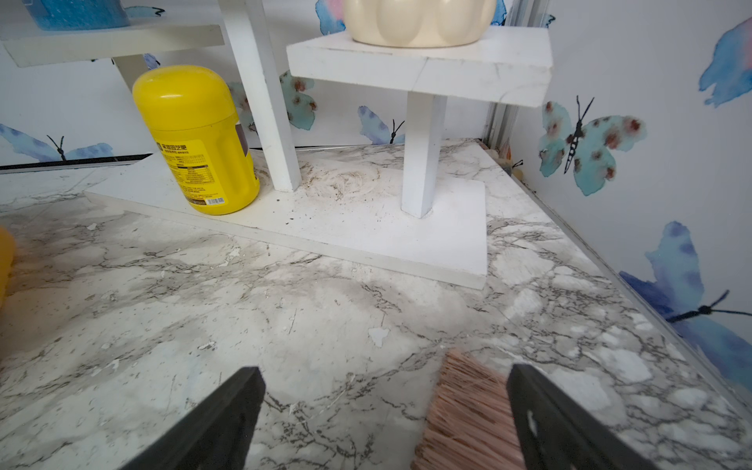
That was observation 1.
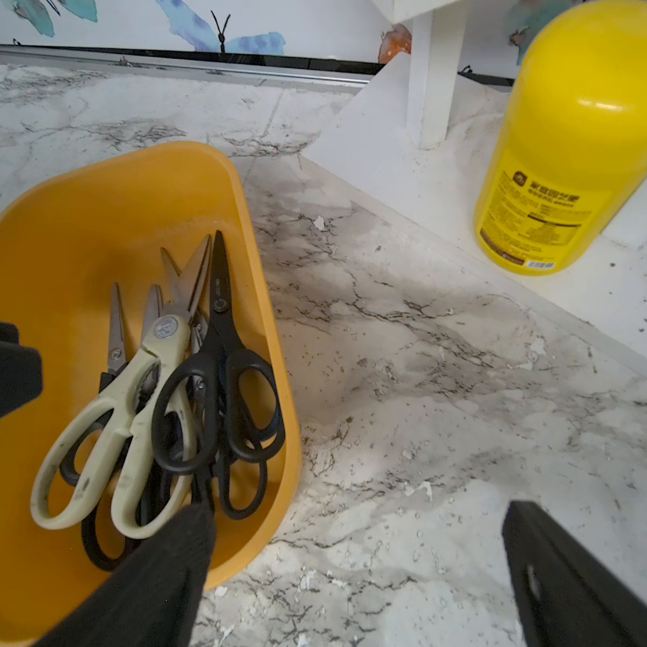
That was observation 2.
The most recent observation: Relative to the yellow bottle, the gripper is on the left.
